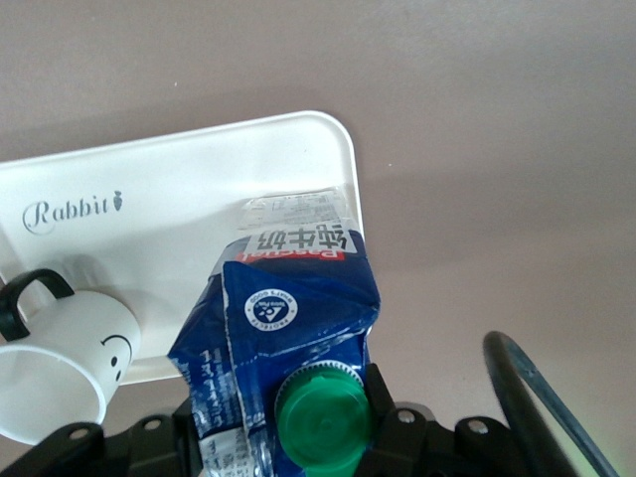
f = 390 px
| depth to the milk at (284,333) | 123 mm |
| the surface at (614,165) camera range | 322 mm |
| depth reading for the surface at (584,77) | 295 mm |
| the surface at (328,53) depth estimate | 281 mm |
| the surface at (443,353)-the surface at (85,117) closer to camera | The surface at (85,117) |
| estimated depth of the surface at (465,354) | 394 mm |
